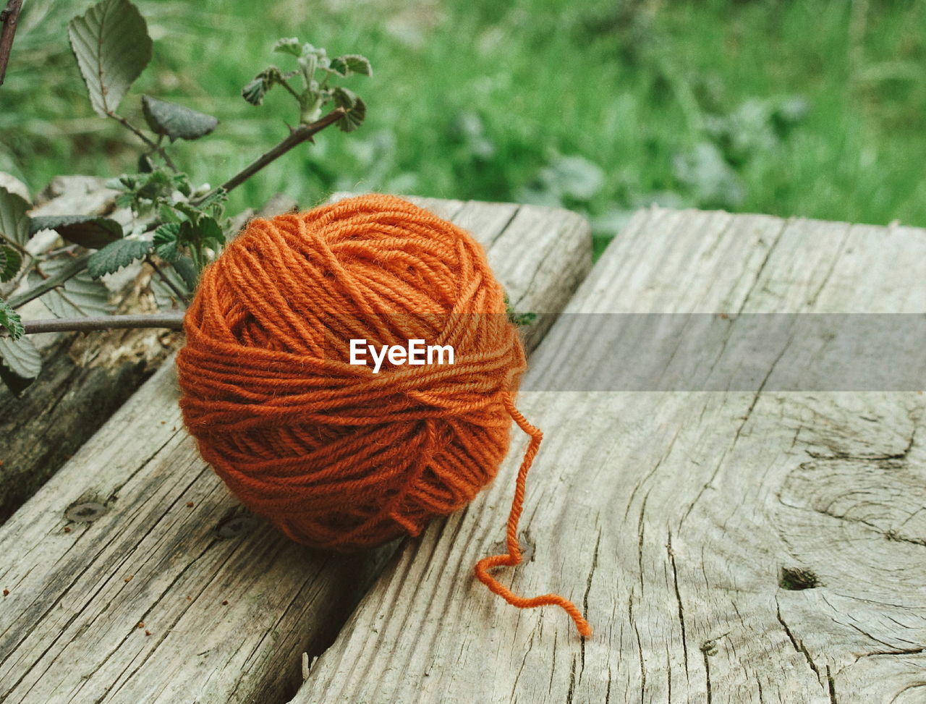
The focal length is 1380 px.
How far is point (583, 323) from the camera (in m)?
0.462
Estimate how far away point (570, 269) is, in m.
0.500
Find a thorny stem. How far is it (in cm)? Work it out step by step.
Pixel: (228, 186)
Opposite edges: (0, 333), (341, 108)
Size in the image = sqrt((341 - 0)^2 + (333 - 108)^2) = 409 px
Actual size: about 12.1 cm
Distance = focal length * actual size / size in the image = 1380 * 12.1 / 409 = 40.8 cm
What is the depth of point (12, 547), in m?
0.369
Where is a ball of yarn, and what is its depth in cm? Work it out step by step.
Pixel: (340, 406)
Opposite edges: (240, 235), (584, 635)
Size in the image = sqrt((584 - 240)^2 + (635 - 235)^2) = 528 px
Actual size: about 13.2 cm
Distance = focal length * actual size / size in the image = 1380 * 13.2 / 528 = 34.5 cm
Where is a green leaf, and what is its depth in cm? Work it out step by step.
Pixel: (79, 228)
Opposite edges: (32, 222), (121, 234)
Size in the image = sqrt((121 - 32)^2 + (234 - 222)^2) = 90 px
Actual size: about 2.7 cm
Distance = focal length * actual size / size in the image = 1380 * 2.7 / 90 = 41.4 cm
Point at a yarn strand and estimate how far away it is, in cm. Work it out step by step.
Pixel: (512, 535)
Opposite edges: (506, 393), (532, 608)
Size in the image = sqrt((532 - 506)^2 + (608 - 393)^2) = 217 px
Actual size: about 5.6 cm
Distance = focal length * actual size / size in the image = 1380 * 5.6 / 217 = 35.6 cm
